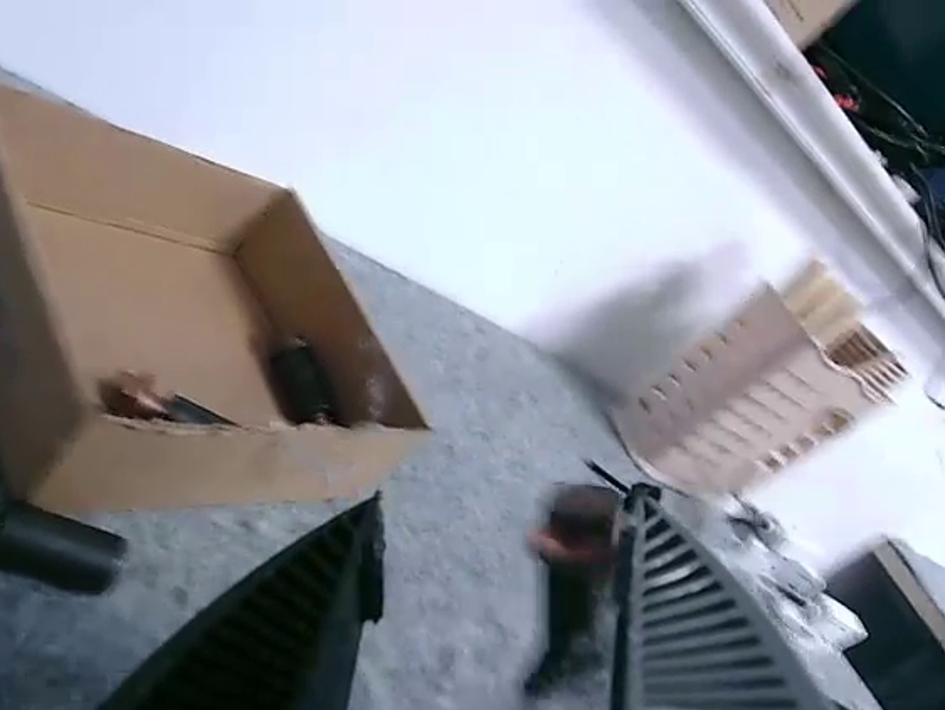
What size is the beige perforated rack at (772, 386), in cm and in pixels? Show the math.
True size ≈ 19.0 cm
Edge pixels: (647, 471), (857, 322)
Size in the image = √((857 - 647)² + (471 - 322)²) = 257 px
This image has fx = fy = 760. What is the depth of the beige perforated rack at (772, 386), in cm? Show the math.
Distance from the camera = focal length × true size / size in the image = 760 × 19.0 / 257 = 56.2 cm
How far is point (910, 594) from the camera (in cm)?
100.0
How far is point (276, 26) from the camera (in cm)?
39.7
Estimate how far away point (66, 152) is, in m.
0.304
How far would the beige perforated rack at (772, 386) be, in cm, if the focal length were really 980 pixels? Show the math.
Distance from the camera = focal length × true size / size in the image = 980 × 19.0 / 257 = 72.5 cm
